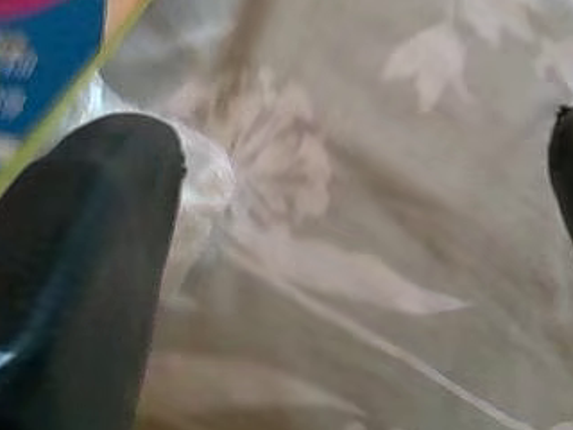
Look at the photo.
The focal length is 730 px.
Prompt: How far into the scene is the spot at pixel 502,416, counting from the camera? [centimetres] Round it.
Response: I'd estimate 22 centimetres.

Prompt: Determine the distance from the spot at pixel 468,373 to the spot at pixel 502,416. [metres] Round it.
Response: ~0.02 metres

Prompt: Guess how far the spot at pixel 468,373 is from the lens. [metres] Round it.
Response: Around 0.22 metres.

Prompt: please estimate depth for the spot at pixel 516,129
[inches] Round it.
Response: Estimated at 9 inches.

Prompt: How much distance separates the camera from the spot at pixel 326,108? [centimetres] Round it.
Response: Approximately 21 centimetres.

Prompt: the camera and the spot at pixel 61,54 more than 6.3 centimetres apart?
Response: Yes

